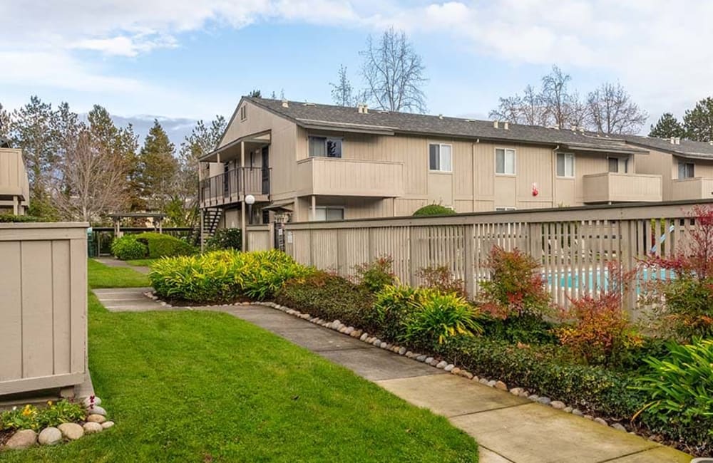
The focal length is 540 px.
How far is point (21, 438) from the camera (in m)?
3.87
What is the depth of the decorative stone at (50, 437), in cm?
392.8
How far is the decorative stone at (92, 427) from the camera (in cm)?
412.5
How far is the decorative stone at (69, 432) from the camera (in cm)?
403.1
